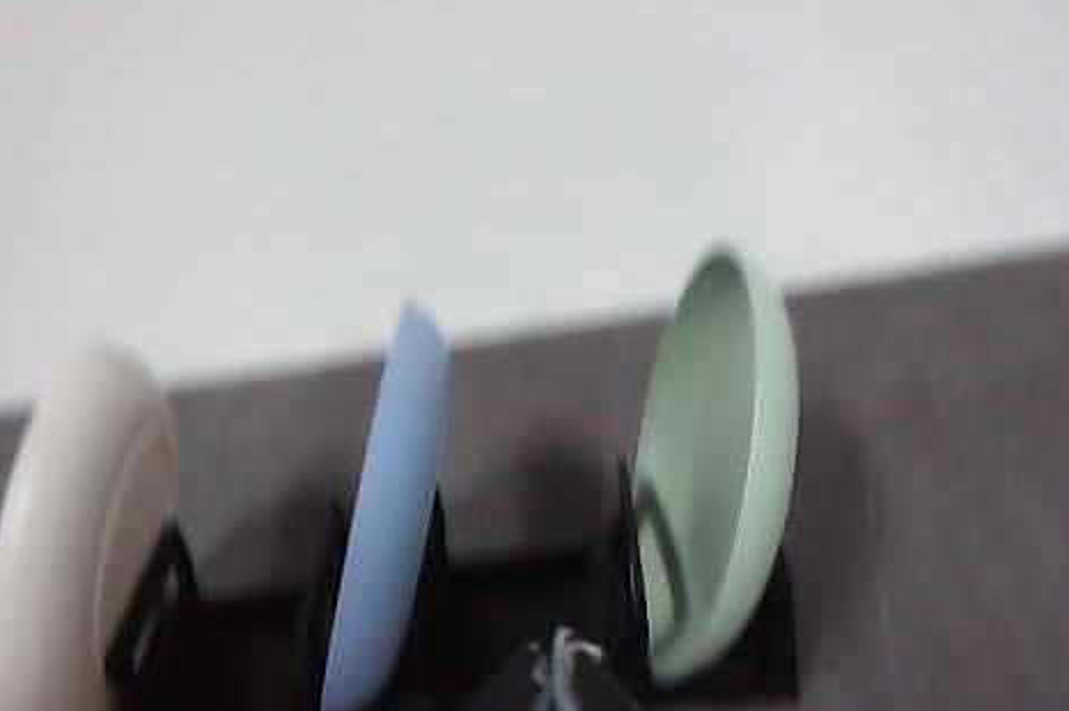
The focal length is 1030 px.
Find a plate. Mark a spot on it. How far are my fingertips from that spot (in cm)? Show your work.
Where the fingertips would meet: at (563, 668), depth ≈ 13.4 cm
Plate: at (721, 416), depth ≈ 48.8 cm
Forward = object depth − fingertip depth = 48.8 − 13.4 = 35.4 cm
Right of the fingertips ≈ 7.4 cm
Down from the fingertips ≈ -5.1 cm
Straight-line distance = √(forward² + right² + down²) = √(35.4² + 7.4² + (-5.1)²) = 36.5 cm
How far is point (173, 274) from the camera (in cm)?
78.2
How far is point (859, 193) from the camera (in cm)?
77.2
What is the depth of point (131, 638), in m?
0.479
